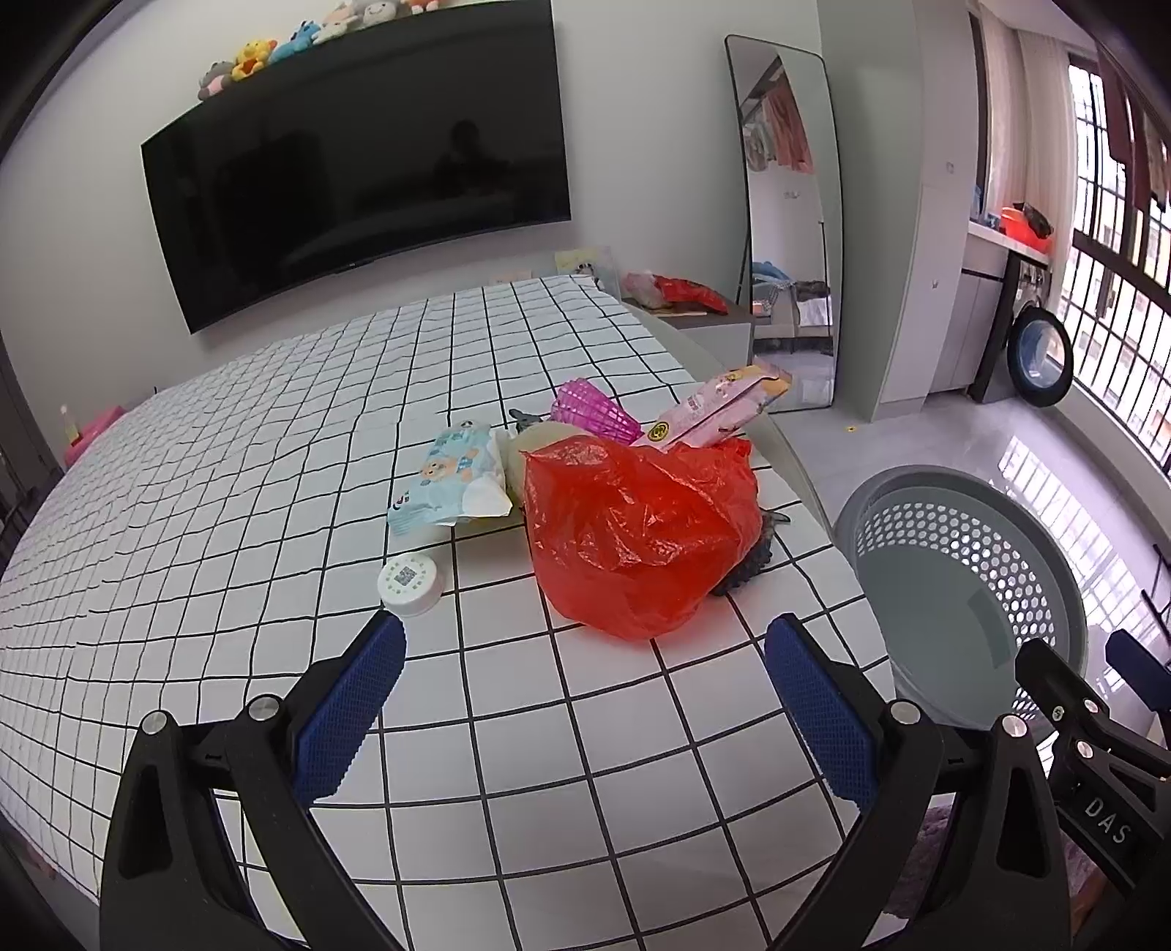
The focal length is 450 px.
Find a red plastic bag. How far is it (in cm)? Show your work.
Location: (641, 535)
Opposite edges: (528, 537), (756, 541)
Size in pixels = sqrt((756 - 528)^2 + (541 - 537)^2) = 228 px
Physical size ≈ 9.2 cm
Distance from the camera = focal length * physical size / size in pixels = 450 * 9.2 / 228 = 18.2 cm
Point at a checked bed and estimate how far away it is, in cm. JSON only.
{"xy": [220, 476], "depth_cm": 34.4}
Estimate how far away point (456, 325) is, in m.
0.540
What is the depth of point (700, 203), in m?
1.279
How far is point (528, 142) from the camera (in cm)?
103.2
